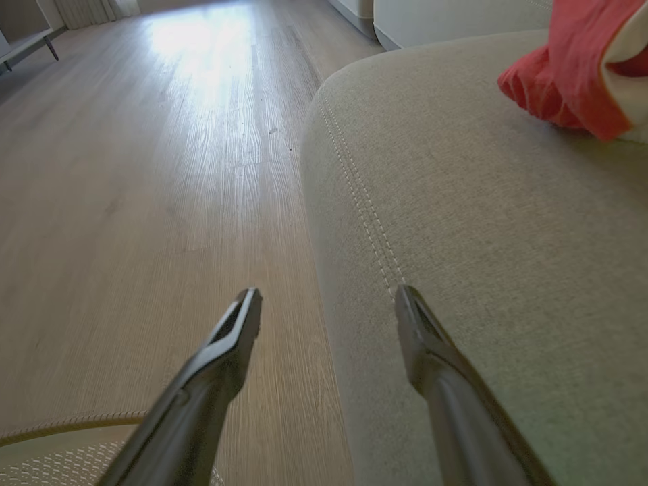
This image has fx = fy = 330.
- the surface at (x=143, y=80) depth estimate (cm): 151
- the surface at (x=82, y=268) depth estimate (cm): 69
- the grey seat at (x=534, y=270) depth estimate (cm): 15
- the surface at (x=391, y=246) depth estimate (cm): 19
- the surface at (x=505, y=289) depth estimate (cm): 15
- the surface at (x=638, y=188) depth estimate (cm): 16
